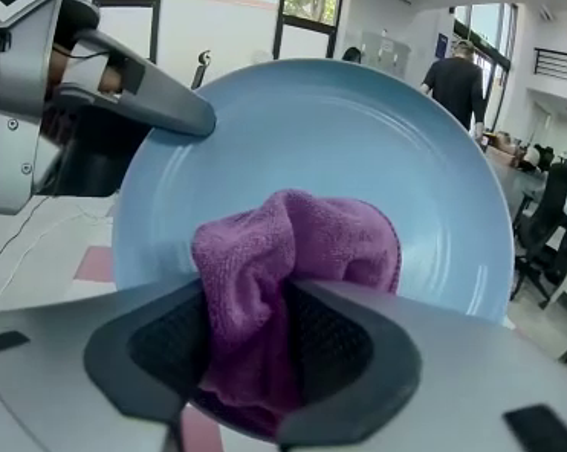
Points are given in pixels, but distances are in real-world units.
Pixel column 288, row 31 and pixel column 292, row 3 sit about 41 cm from each other.
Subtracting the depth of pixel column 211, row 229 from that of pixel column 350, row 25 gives 228 cm.
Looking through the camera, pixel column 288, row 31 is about 246 cm away.
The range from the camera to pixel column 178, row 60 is 230 cm.
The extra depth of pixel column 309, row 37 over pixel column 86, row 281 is 234 cm.
